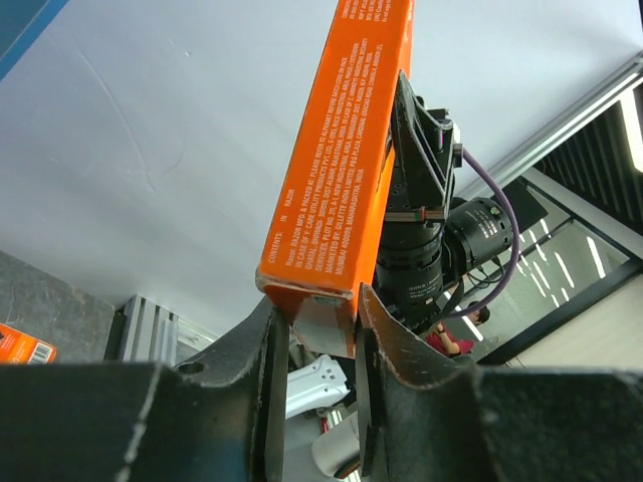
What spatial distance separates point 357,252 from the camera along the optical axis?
0.092 metres

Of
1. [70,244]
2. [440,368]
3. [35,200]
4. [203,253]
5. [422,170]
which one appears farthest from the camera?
[203,253]

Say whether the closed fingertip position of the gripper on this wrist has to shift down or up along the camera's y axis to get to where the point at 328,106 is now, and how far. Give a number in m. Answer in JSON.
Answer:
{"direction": "up", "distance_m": 0.056}

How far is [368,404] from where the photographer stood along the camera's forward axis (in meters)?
0.090

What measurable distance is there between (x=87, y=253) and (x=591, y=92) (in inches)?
34.83

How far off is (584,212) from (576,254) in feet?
1.603

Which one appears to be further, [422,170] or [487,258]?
[487,258]

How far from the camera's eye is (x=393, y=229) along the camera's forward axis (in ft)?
0.927

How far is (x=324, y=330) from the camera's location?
12.2 centimetres

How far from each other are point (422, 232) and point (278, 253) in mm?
207

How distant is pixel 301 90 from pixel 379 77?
0.488 meters

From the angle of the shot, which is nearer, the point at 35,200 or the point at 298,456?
the point at 35,200

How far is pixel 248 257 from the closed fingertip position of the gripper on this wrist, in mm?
575

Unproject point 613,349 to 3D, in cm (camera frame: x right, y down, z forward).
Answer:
(269.6, 101.4, 367.1)

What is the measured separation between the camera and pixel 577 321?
3.943m

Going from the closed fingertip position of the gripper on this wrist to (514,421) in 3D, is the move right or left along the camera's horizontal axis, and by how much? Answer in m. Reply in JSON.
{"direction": "right", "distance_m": 0.017}

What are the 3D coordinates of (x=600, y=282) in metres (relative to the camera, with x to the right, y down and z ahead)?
(2.779, 0.409, 3.968)

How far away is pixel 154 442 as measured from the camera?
3.7 centimetres

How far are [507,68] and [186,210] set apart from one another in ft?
1.833

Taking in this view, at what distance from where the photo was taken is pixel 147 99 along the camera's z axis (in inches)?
20.30

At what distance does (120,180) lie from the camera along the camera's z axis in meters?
0.564

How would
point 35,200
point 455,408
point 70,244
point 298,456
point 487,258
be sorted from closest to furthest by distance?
point 455,408, point 487,258, point 35,200, point 70,244, point 298,456

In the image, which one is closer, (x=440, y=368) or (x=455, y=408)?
(x=455, y=408)

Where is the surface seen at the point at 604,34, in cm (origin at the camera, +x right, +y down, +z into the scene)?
(44.7, -33.6, 63.0)

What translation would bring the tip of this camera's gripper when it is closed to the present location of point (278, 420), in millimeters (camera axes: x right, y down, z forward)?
(-10, 26, -51)

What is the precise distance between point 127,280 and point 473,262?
57.4 cm

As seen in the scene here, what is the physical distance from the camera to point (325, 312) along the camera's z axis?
0.105 m
